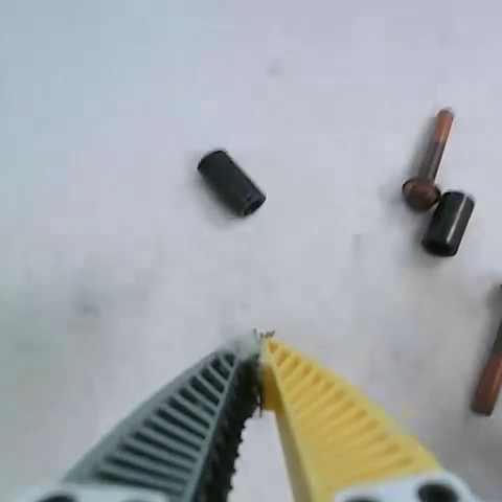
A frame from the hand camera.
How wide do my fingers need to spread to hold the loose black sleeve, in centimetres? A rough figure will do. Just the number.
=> 2
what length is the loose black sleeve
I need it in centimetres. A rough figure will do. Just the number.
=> 4
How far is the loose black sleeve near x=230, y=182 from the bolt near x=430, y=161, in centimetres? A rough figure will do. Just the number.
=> 11
